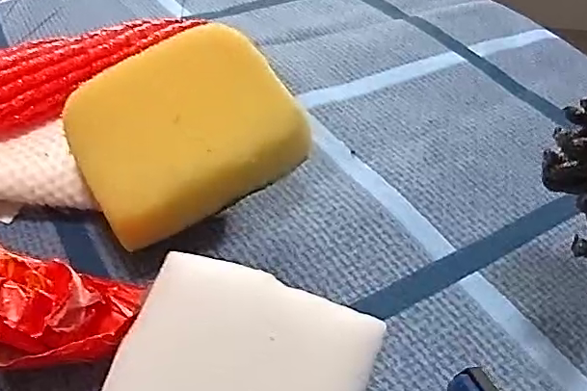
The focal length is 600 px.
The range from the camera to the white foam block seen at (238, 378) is 12 centimeters.
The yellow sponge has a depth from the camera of 18 centimeters.
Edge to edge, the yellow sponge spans 7 centimeters.
